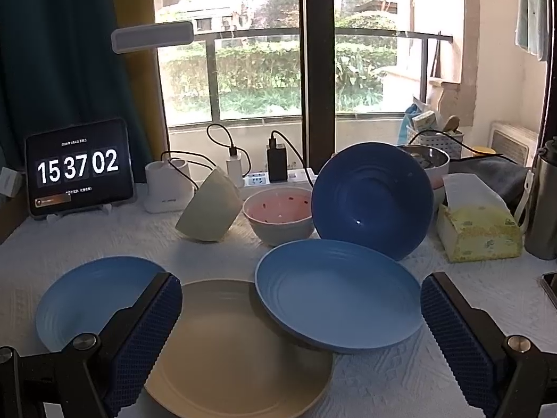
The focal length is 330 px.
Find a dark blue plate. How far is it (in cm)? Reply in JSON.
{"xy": [373, 199], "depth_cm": 50.3}
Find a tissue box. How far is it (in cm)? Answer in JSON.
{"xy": [477, 228], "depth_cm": 40.6}
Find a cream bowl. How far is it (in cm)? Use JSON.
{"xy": [208, 212], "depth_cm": 45.3}
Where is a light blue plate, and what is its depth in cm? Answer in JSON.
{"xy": [92, 302], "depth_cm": 34.4}
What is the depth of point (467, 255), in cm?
40.7
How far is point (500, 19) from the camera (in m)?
1.93
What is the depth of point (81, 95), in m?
0.58
